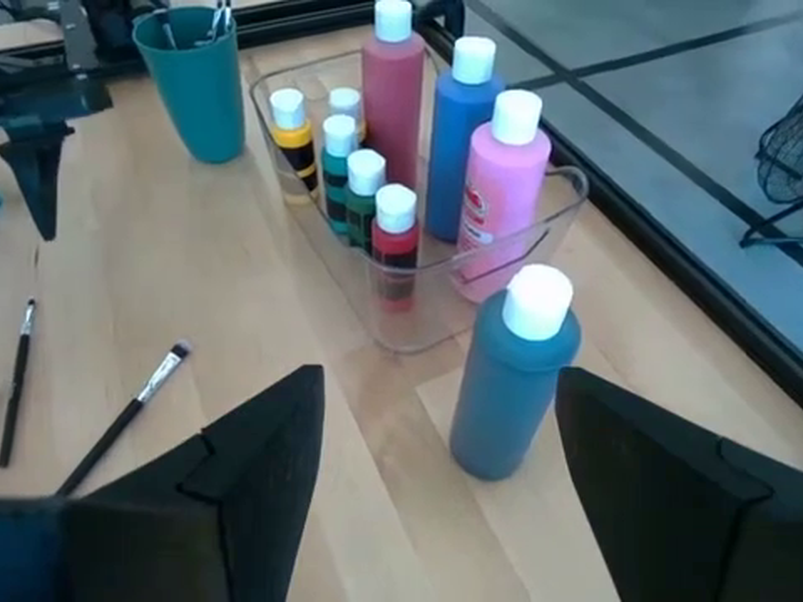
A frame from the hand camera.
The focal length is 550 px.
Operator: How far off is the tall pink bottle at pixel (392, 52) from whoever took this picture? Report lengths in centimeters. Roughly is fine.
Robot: Looks like 41cm.
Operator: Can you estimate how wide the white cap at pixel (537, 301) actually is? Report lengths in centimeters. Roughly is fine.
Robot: About 3cm.
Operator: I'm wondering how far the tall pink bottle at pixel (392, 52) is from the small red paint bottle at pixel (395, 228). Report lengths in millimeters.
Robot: 144mm or so.
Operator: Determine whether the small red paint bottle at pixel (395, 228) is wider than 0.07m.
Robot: no
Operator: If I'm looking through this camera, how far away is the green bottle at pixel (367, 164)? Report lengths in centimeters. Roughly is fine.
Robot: Roughly 38cm from the viewpoint.
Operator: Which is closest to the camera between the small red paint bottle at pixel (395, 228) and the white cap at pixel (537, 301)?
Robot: The nearer one is the white cap.
